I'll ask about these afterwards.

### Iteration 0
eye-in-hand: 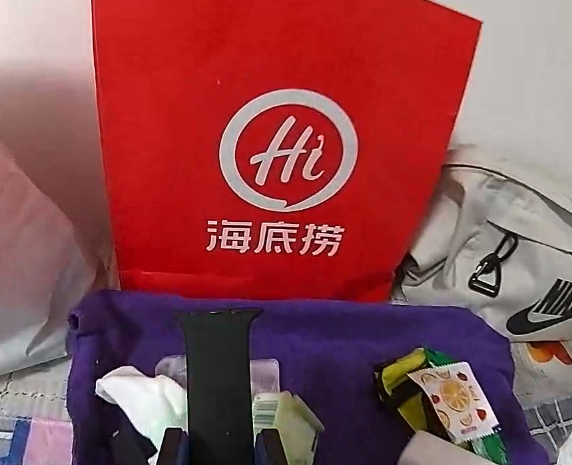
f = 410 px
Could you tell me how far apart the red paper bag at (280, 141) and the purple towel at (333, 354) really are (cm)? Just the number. 17.2
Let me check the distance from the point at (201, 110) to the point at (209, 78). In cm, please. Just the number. 2.0

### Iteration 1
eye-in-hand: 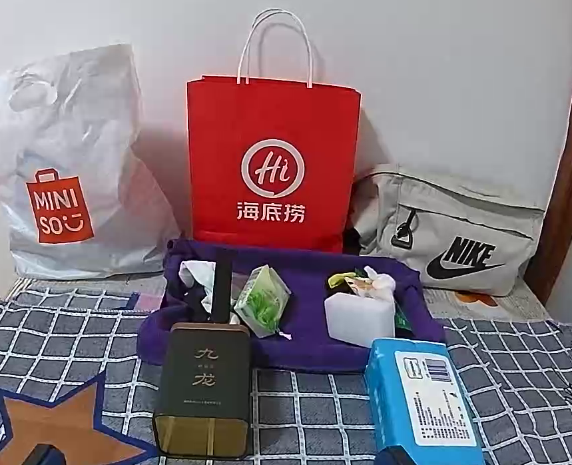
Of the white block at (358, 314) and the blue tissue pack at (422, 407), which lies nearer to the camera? blue tissue pack
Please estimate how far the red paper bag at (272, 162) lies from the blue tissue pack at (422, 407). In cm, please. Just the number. 36.0
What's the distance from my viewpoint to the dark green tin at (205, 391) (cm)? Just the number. 31.1
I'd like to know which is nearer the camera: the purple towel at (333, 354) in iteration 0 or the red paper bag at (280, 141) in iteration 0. red paper bag
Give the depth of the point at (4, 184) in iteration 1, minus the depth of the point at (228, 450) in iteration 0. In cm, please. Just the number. 35.8
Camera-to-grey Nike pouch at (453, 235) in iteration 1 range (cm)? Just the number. 59.6
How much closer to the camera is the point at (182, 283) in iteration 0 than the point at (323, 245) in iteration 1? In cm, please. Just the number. 31.5
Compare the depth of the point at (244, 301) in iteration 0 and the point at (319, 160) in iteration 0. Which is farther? point at (244, 301) in iteration 0
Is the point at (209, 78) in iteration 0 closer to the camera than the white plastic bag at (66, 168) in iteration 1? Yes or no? Yes.
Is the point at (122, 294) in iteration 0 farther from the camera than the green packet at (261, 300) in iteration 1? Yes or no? No.
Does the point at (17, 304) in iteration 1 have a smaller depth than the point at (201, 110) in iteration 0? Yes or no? No.
